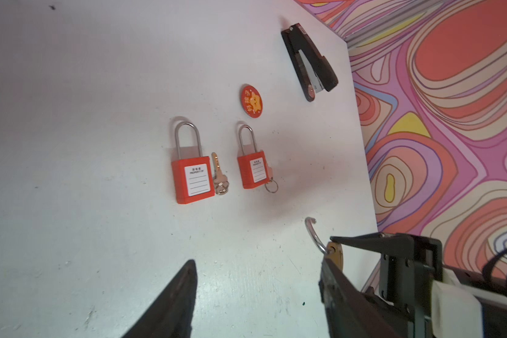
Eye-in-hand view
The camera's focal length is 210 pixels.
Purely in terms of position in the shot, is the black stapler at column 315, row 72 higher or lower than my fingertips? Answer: higher
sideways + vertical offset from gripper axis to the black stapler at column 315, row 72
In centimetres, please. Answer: 12.7 right / 4.0 up
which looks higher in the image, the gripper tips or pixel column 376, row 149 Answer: pixel column 376, row 149
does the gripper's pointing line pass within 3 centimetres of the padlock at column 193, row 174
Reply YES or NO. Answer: NO
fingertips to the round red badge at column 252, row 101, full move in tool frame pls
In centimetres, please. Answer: 0.7 left / 1.2 up / 27.1 forward
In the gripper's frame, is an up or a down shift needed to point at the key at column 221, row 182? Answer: down
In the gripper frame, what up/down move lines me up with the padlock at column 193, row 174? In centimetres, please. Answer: 3.1 down
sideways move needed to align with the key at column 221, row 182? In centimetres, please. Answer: 4.6 left
